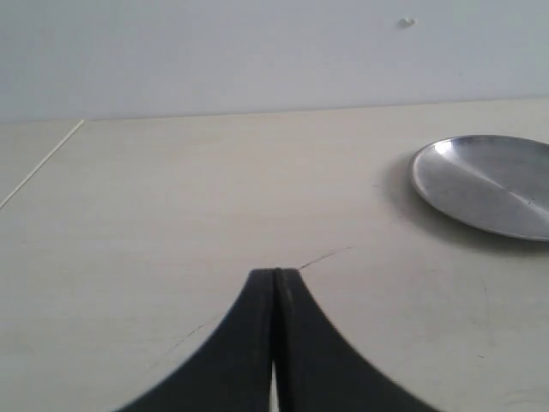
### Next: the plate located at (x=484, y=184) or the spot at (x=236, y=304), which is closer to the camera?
the spot at (x=236, y=304)

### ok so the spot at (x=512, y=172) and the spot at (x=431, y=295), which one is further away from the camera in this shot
the spot at (x=512, y=172)

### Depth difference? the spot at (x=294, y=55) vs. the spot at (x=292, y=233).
222 mm

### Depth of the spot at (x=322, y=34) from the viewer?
625 mm

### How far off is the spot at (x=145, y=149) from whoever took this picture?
608 mm

